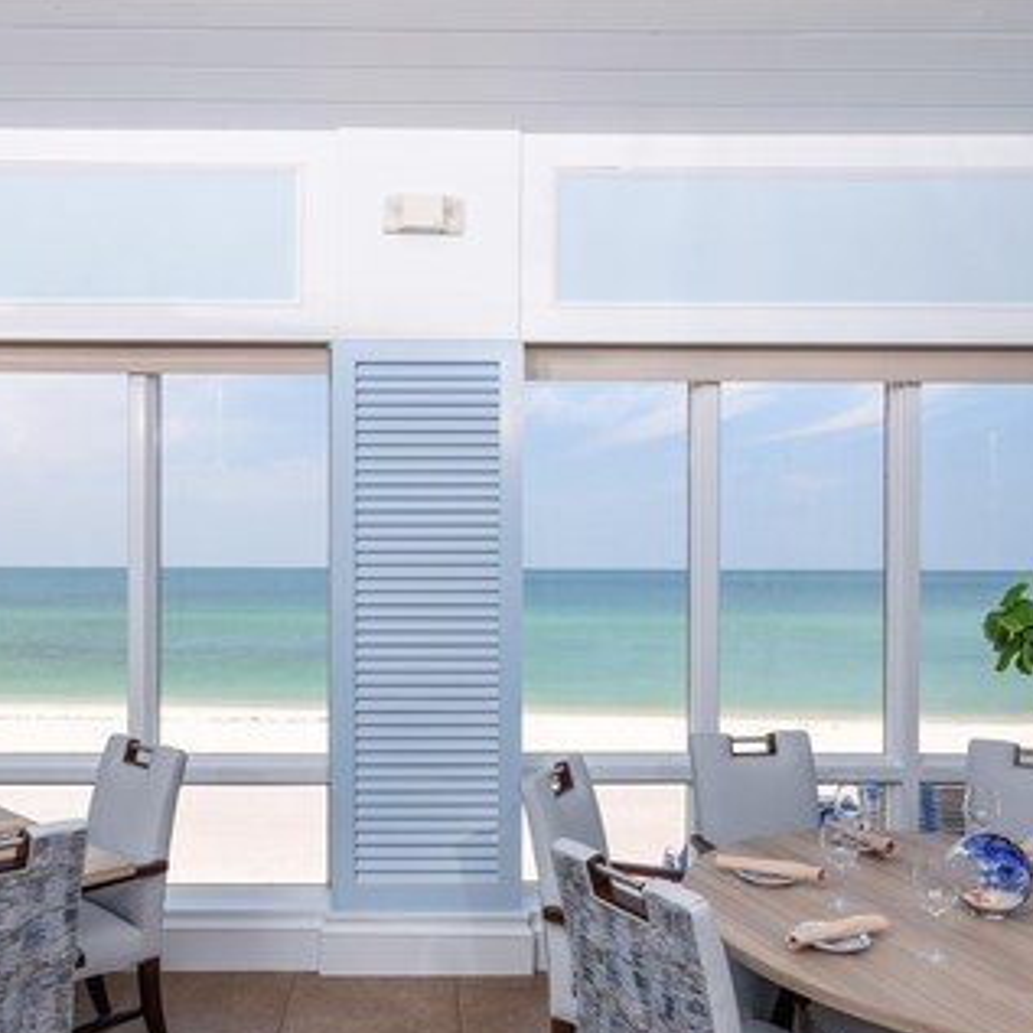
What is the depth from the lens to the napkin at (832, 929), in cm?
182.5
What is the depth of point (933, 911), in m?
2.115
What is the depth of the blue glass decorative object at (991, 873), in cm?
203.9
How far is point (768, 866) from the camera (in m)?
2.289
